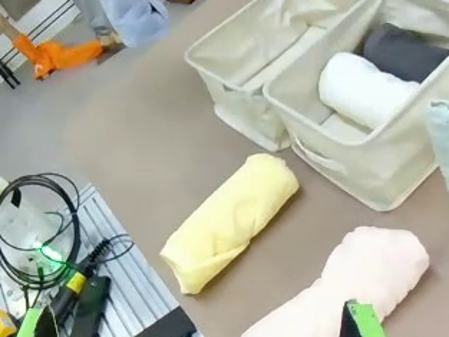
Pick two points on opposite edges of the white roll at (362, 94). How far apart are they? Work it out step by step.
True span ≈ 8.5 cm
Endpoints: (351, 119), (376, 67)
Span in the image = √((376 − 351)² + (119 − 67)²) = 58 px
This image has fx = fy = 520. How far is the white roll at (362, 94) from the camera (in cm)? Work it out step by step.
Distance from the camera = focal length × true span / span in the image = 520 × 8.5 / 58 = 76.2 cm
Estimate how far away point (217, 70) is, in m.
0.954
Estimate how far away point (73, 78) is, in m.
3.645
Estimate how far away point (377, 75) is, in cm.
70.9
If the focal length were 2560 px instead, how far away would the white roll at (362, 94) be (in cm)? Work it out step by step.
Distance from the camera = focal length × true span / span in the image = 2560 × 8.5 / 58 = 375.2 cm
